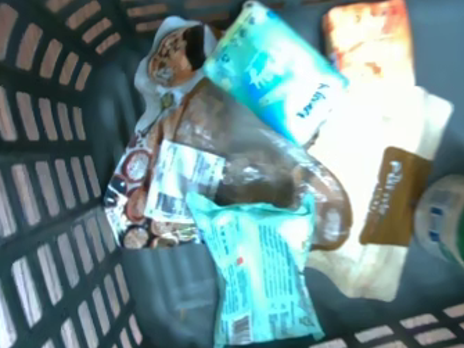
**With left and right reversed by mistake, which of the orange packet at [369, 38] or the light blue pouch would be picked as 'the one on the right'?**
the light blue pouch

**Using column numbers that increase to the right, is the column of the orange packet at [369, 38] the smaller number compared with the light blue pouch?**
no

